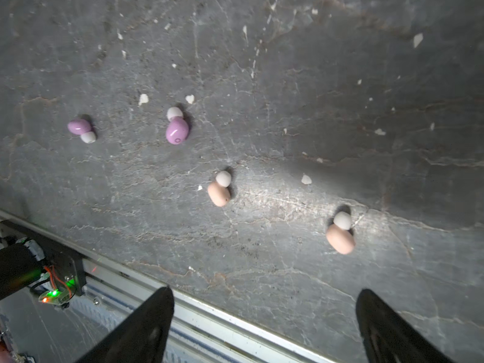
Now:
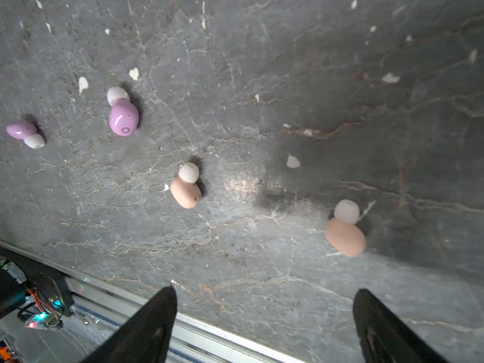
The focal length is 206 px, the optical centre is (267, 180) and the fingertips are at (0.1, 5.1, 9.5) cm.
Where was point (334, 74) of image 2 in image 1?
[343, 123]
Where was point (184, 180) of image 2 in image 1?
[220, 184]
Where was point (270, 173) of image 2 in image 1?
[287, 186]
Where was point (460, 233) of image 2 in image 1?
[421, 244]
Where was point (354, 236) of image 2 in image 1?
[347, 240]
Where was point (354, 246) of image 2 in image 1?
[346, 247]
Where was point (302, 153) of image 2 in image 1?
[313, 174]
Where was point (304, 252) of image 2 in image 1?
[307, 249]
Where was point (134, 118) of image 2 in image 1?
[186, 132]
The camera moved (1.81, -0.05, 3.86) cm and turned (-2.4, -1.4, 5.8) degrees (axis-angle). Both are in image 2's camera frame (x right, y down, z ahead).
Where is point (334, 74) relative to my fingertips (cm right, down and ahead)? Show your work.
In image 1: (343, 123)
Lens distortion: small
Corrected for the turn = (343, 123) rotated by (2.4, 1.4, -5.8) degrees = (343, 105)
Disparity in y = 105 - 74 = 31 px
Pixels from centre = 105 - 180 = -75 px
Depth = (focal length * move down - pixels from centre * move ahead) / disparity = (206 * (-0.05) - (-75) * 3.86) / 31 = (-10.3 - (-289.5)) / 31 = 279.2 / 31 = 9.0 cm
Right of the camera: about 3.0 cm
Down from the camera: about -4.4 cm
Offset = (right, down, depth) - fingertips = (3.0, -4.4, 9.0) - (0.1, 5.1, 9.5) = (2.9, -9.5, -0.5) cm
Between the fingers? no
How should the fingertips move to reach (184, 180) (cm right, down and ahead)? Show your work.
In image 1: (220, 184)
Lens distortion: small
Corrected for the turn = (220, 184) rotated by (2.4, 1.4, -5.8) degrees = (225, 180)
Disparity in x = 225 - 184 = 41 px
Pixels from centre = 225 - 267 = -42 px
Depth = (focal length * move right - pixels from centre * move ahead) / disparity = (206 * 1.81 - (-42) * 3.86) / 41 = (372.86 - (-162.12)) / 41 = 534.98 / 41 = 13.0 cm
Right of the camera = (x - centre x) * depth / focal length = (184 - 267) * 13.0 / 206 = -5.2 cm
Down from the camera = (y - centre y) * depth / focal length = (180 - 180) * 13.0 / 206 = 0.0 cm
Offset = (right, down, depth) - fingertips = (-5.2, 0.0, 13.0) - (0.1, 5.1, 9.5) = (-5.3, -5.1, 3.5) cm
Between the fingers? no
